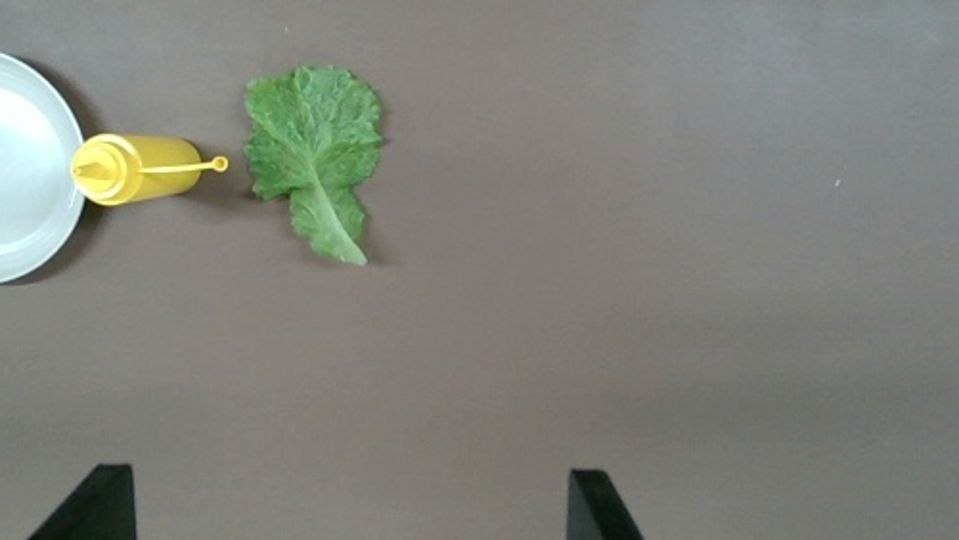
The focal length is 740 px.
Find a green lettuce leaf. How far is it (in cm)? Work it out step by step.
Location: (314, 142)
Edge pixels: (313, 67), (313, 249)
Size in pixels = 249 − 67 = 182 px
Physical size ≈ 15.1 cm
Distance from the camera = focal length × physical size / size in pixels = 740 × 15.1 / 182 = 61.4 cm
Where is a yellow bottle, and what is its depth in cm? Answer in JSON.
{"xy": [115, 167], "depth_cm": 47.8}
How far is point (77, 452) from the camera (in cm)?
66.0
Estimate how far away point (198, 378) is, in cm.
65.1
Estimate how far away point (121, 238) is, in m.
0.64
